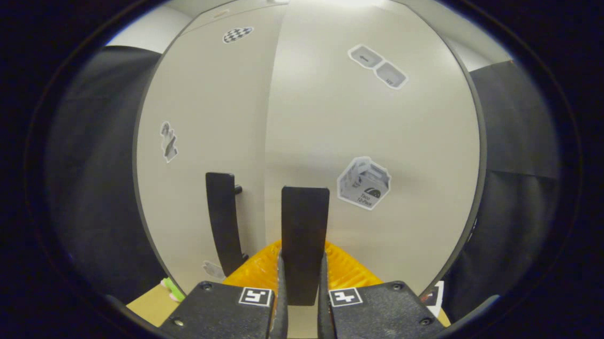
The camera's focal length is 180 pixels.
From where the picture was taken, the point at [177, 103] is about 17.3 cm away.
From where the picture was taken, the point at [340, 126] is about 14.2 cm away.
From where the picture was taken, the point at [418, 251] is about 14.6 cm away.
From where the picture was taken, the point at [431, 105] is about 12.9 cm away.
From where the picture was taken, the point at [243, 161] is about 16.8 cm away.
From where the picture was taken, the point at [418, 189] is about 14.0 cm away.
